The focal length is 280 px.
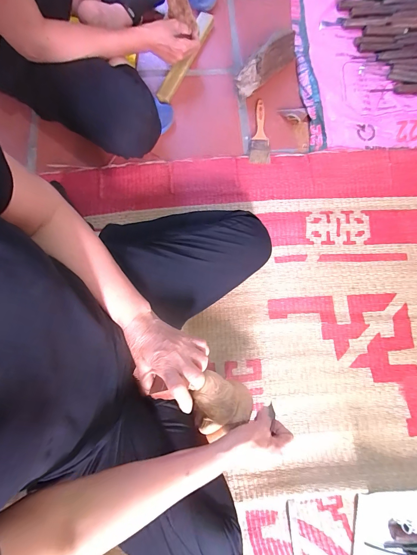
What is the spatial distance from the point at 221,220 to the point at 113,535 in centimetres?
46.1

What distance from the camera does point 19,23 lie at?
0.523 metres

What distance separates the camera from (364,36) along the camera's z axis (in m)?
0.751

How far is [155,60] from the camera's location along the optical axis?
0.721 meters

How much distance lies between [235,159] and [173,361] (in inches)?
20.02

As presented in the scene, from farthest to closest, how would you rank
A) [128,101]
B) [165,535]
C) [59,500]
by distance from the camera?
[128,101], [165,535], [59,500]

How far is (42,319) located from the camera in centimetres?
24.1

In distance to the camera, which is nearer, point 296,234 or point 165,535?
point 165,535

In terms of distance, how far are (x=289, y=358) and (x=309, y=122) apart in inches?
21.96

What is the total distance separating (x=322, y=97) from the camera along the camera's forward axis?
70.8 cm

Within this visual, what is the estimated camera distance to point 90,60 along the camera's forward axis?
0.571m

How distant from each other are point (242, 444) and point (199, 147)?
0.629 m

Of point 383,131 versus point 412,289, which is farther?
point 383,131

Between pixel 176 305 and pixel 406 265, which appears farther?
pixel 406 265

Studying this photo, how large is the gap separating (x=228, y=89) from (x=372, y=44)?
0.390 m

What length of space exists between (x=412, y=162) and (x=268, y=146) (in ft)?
1.097

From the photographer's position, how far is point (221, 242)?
1.625 ft

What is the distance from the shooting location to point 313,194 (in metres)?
0.655

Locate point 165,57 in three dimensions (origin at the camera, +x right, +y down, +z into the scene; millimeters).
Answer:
(-100, -509, 681)

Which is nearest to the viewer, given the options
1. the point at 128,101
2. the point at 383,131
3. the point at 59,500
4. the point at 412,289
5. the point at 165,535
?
the point at 59,500

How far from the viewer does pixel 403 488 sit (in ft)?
1.608

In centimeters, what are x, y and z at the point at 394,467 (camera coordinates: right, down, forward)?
(35.1, 36.0, 51.2)

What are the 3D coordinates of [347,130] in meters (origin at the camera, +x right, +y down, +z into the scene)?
(0.335, -0.352, 0.693)
